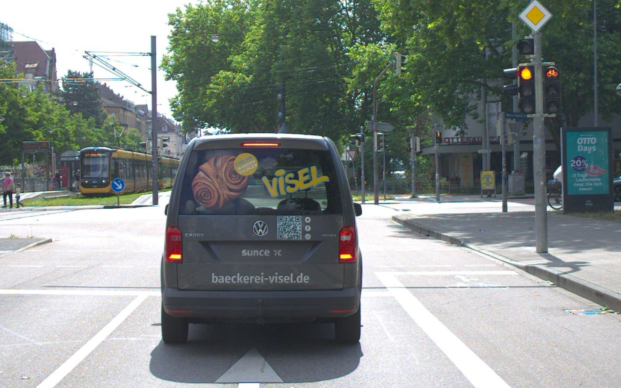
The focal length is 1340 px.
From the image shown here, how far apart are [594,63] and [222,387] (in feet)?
210

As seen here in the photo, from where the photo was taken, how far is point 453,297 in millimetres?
16158

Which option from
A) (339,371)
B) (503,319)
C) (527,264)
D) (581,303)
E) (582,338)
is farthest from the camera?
(527,264)

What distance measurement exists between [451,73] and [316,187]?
66577 mm

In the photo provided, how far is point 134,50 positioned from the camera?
62.9m

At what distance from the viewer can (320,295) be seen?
36.1 feet

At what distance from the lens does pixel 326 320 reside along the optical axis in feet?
36.8

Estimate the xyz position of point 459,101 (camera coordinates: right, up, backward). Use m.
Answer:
(8.54, 5.22, -76.89)

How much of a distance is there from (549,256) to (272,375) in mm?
12979

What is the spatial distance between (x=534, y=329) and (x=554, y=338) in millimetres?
688

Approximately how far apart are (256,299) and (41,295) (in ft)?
19.1

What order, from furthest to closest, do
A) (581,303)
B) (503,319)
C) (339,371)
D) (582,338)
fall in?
(581,303) > (503,319) > (582,338) > (339,371)

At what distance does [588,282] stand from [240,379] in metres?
8.06

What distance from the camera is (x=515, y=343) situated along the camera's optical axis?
11.9m

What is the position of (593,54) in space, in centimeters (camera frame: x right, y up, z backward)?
(1558, 766, -7415)

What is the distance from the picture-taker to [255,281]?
11.0m

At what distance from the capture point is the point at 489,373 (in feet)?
33.3

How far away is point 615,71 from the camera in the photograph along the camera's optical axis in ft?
228

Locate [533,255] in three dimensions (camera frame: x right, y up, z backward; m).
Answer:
(3.70, -1.02, -22.36)

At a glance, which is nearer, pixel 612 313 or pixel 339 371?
pixel 339 371

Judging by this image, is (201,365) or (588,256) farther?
(588,256)

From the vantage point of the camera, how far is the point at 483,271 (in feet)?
63.9

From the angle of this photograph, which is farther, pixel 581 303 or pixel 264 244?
pixel 581 303
